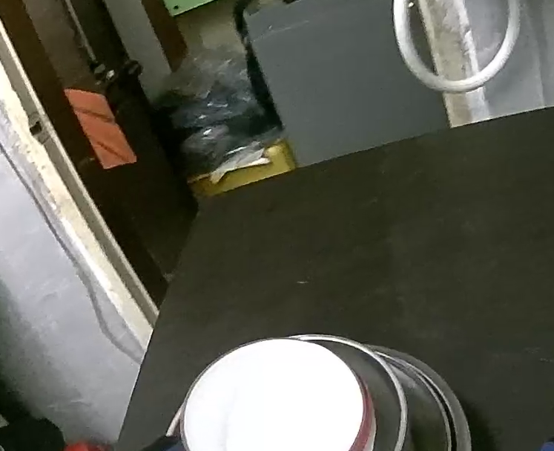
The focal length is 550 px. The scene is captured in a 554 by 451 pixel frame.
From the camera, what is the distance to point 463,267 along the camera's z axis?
392 mm

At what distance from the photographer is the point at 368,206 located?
1.704ft

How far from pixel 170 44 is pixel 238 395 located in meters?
1.99

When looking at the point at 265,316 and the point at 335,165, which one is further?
the point at 335,165

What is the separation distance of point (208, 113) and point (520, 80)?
1.18m

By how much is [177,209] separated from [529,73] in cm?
120.0

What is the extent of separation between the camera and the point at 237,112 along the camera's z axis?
1787 millimetres

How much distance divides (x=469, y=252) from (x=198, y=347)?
0.747 ft

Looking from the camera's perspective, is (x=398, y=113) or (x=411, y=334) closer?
(x=411, y=334)

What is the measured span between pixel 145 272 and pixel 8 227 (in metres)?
0.32

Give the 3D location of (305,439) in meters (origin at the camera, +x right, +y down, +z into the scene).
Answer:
(0.011, 0.094, 0.229)

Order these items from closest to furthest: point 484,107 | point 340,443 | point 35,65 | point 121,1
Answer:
point 340,443 < point 484,107 < point 35,65 < point 121,1

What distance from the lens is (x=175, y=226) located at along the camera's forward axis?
1739 millimetres

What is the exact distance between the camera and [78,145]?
1.04 metres

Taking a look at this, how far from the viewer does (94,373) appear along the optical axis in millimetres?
1198

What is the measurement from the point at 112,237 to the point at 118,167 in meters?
0.72

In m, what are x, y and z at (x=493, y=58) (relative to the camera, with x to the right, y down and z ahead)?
(0.295, -0.245, 0.710)

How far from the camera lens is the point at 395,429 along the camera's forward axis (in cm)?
22.6

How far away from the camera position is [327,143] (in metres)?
1.29

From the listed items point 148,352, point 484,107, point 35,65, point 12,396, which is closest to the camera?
point 148,352

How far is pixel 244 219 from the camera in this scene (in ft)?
1.95

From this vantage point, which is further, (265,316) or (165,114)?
(165,114)

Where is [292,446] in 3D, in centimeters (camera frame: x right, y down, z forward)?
(0.5, 9.6, 22.7)
